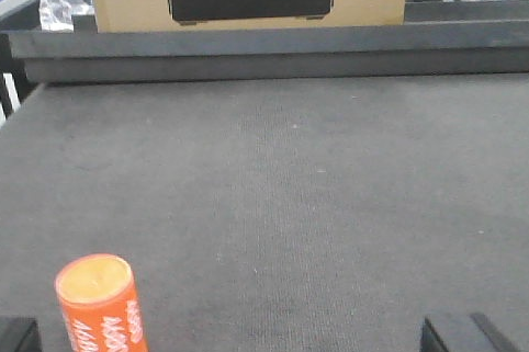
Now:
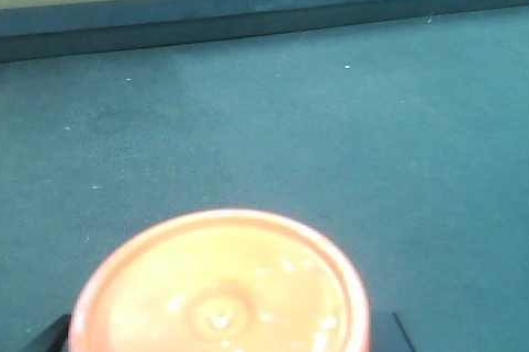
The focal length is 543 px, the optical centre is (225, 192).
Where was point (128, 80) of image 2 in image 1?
[353, 98]
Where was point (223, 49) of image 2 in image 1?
[452, 81]
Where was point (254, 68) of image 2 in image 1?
[487, 96]
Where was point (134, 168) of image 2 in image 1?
[360, 161]
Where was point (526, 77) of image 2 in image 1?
out of view
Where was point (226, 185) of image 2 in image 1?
[461, 184]
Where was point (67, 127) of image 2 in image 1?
[294, 127]
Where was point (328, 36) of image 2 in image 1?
out of view
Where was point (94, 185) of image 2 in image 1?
[320, 170]
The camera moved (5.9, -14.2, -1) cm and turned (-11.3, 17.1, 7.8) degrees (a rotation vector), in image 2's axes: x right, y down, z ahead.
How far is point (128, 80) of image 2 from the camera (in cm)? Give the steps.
Match in image 1: (353, 98)
Lens distortion: small
Corrected for the turn = (353, 98) rotated by (11.3, -17.1, -7.8) degrees = (169, -21)
Parallax in y = -21 - 80 = -101 px
Pixels from centre = -21 - 192 = -213 px
Depth = (focal length * move down - pixels from centre * move ahead) / parallax = (543 * (-14.2) - (-213) * (-1)) / (-101) = (-7710.6 - 213) / (-101) = -7923.6 / (-101) = 78.5 cm
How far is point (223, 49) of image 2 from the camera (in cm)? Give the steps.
Match in image 1: (452, 81)
Lens distortion: small
Corrected for the turn = (452, 81) rotated by (11.3, -17.1, -7.8) degrees = (263, -44)
Parallax in y = -44 - 49 = -93 px
Pixels from centre = -44 - 192 = -236 px
Depth = (focal length * move down - pixels from centre * move ahead) / parallax = (543 * (-14.2) - (-236) * (-1)) / (-93) = (-7710.6 - 236) / (-93) = -7946.6 / (-93) = 85.4 cm
